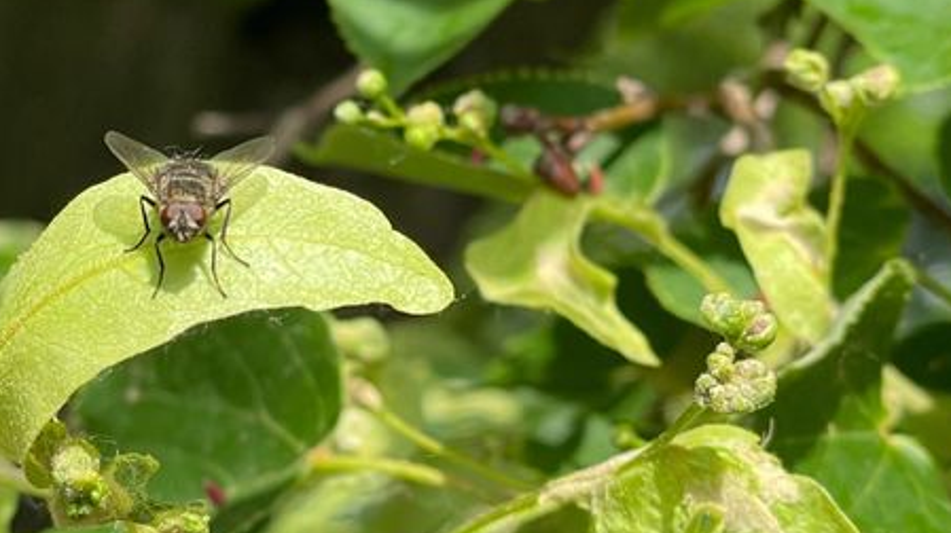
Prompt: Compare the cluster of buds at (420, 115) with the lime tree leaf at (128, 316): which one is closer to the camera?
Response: The lime tree leaf

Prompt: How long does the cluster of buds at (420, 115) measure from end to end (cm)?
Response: 1.1 cm

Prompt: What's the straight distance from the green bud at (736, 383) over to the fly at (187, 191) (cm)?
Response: 3.5 cm

